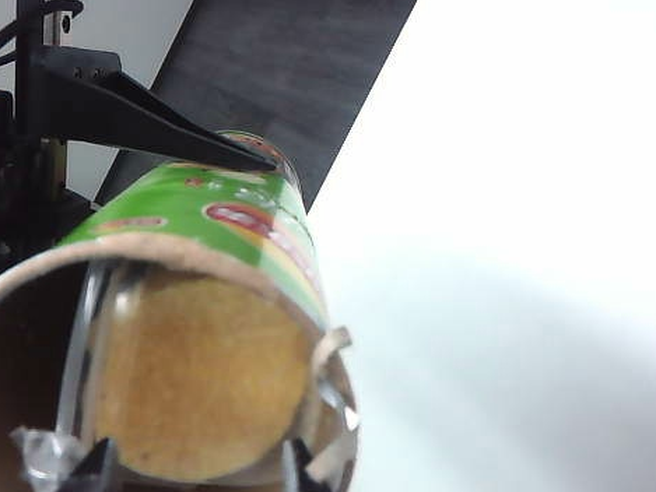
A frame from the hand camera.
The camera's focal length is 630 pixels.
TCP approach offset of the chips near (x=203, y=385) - 29 millimeters
